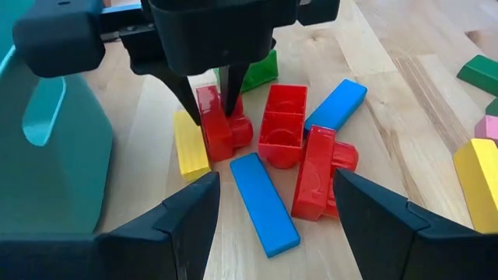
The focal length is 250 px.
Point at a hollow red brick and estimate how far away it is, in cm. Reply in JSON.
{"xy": [282, 124], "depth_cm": 19.5}
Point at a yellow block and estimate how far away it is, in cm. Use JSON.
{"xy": [189, 146], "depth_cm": 21.5}
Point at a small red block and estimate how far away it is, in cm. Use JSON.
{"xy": [220, 128], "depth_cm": 20.4}
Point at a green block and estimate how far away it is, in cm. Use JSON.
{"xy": [261, 70], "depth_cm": 26.0}
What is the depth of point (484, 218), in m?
0.158
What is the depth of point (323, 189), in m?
0.164
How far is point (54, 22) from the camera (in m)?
0.119
